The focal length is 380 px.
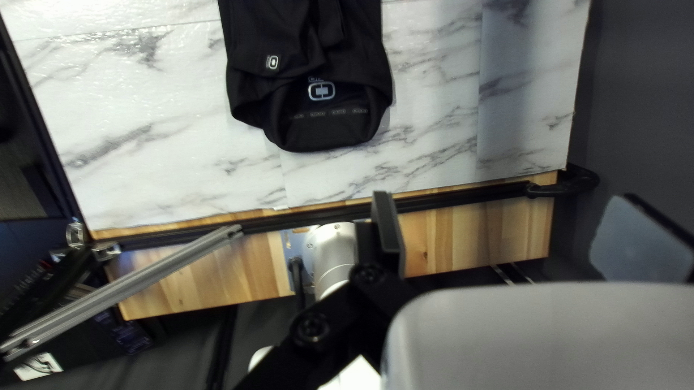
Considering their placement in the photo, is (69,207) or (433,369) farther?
(69,207)

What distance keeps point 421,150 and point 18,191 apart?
154.0 centimetres

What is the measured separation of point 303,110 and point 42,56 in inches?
13.32

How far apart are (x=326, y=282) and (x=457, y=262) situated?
29.8 cm

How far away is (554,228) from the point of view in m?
0.69

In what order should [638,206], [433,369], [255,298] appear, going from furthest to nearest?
[255,298]
[638,206]
[433,369]

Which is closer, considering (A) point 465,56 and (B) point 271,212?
(A) point 465,56

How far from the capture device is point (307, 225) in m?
0.62

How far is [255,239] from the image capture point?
2.055 ft

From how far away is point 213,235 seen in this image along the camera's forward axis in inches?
22.30

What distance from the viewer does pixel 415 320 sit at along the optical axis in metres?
0.07

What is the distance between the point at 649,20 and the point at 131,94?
2.252 feet

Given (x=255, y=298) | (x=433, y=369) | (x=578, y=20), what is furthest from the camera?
(x=255, y=298)

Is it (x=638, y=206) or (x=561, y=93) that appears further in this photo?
(x=561, y=93)

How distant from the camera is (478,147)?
59.9 centimetres

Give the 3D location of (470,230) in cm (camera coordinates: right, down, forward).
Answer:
(22.8, 6.0, 66.1)

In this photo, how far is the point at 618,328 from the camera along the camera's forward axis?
68mm

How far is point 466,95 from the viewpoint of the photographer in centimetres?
56.5

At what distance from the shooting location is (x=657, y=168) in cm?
51.5

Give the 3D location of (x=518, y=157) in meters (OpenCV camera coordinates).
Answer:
(0.287, -0.062, 0.612)

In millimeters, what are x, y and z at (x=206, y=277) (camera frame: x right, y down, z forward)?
(-224, 137, 648)

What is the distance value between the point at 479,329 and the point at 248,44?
491 millimetres

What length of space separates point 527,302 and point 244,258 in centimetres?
60.4
